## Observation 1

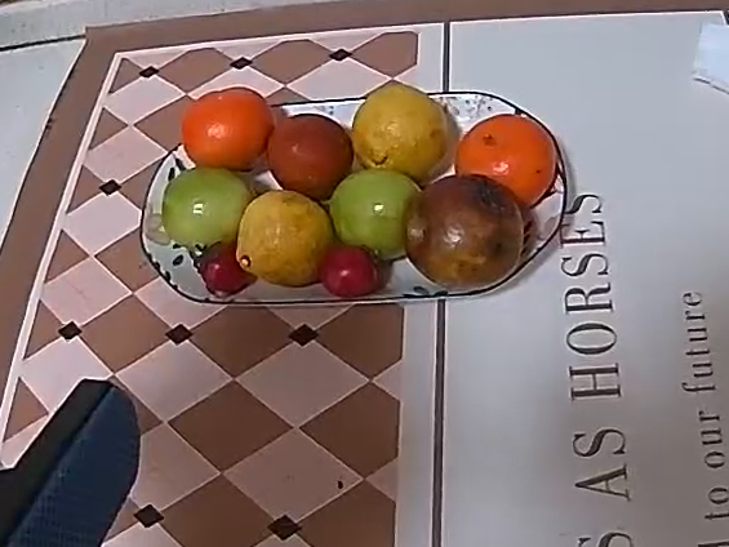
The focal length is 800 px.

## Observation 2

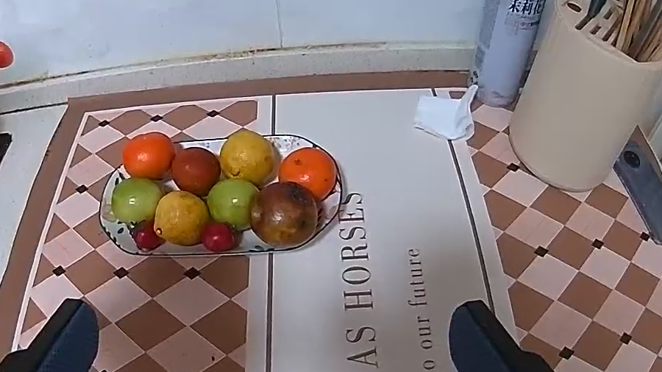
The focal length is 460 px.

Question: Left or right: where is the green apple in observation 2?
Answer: left

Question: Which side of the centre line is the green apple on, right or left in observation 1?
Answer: left

